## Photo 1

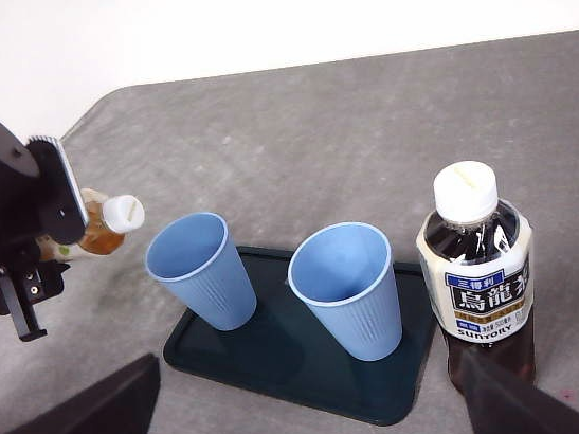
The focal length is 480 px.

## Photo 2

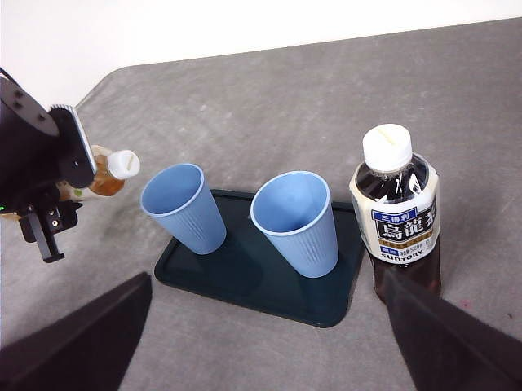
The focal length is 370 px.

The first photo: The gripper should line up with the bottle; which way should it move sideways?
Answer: right
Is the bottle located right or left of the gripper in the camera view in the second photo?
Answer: right
